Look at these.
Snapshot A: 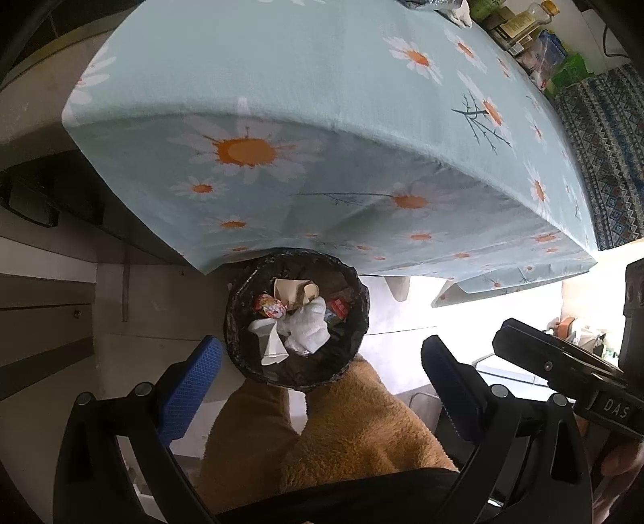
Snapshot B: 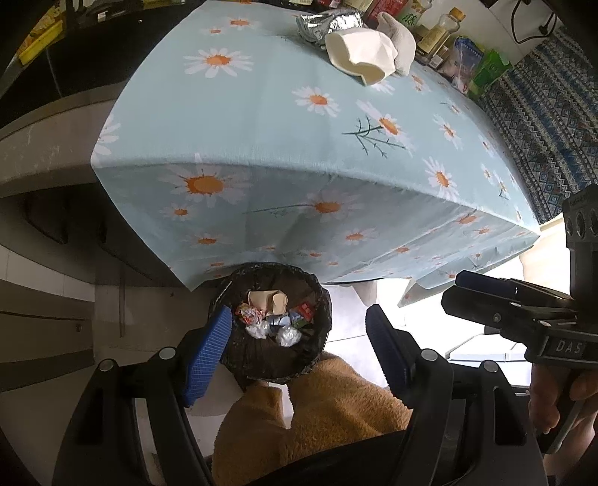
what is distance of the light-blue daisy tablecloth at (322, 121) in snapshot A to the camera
76 millimeters.
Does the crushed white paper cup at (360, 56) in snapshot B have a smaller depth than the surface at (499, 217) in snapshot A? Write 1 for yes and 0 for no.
0
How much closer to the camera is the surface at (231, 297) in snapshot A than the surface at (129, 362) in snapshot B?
317 millimeters.
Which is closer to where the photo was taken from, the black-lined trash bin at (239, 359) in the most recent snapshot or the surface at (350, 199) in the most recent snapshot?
The surface at (350, 199) in the most recent snapshot.
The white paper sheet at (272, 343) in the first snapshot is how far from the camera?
425 millimeters.
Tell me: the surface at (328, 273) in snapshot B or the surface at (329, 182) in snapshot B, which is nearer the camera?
The surface at (329, 182) in snapshot B.
